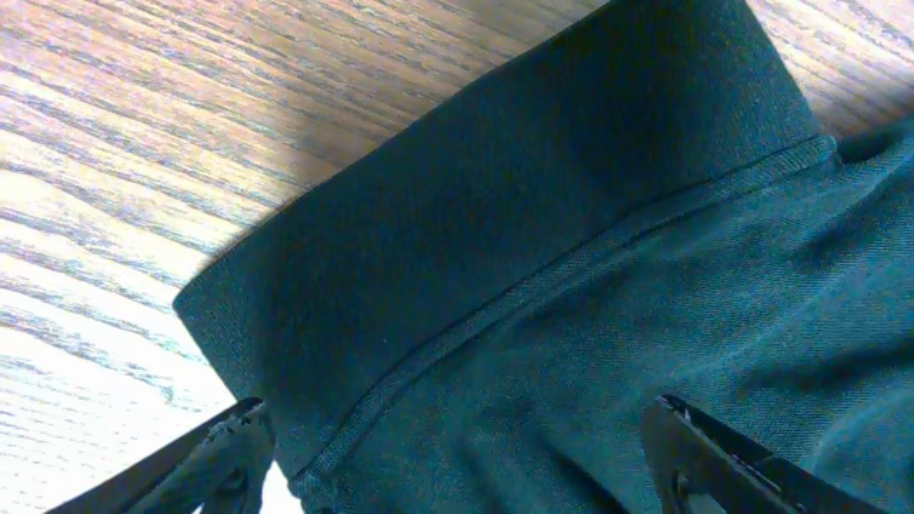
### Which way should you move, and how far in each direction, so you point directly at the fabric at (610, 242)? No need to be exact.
Right 5 cm, up 1 cm.

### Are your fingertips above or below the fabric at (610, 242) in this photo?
Below.

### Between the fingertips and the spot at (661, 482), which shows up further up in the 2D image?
The fingertips.

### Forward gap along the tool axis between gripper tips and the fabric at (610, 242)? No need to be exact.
6 cm.

